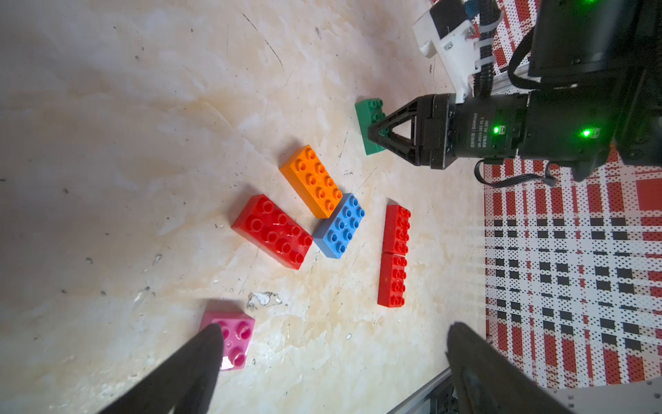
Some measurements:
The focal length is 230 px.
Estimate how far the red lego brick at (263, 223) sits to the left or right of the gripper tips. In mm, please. 55 to the left
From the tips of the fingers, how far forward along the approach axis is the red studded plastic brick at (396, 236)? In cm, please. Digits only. 20.1
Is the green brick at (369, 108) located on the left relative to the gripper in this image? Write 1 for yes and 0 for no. 0
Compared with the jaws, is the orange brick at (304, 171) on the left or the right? left
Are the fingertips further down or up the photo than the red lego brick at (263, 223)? down
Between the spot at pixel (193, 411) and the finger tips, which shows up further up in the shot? the finger tips
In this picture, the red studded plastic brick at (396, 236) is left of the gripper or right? right
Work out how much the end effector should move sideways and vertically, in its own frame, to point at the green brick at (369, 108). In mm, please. 45 to the right / 57 up
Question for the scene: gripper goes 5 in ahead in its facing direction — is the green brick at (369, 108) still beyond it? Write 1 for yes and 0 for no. 1
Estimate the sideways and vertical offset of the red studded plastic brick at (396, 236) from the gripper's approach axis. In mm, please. 86 to the right / 91 down
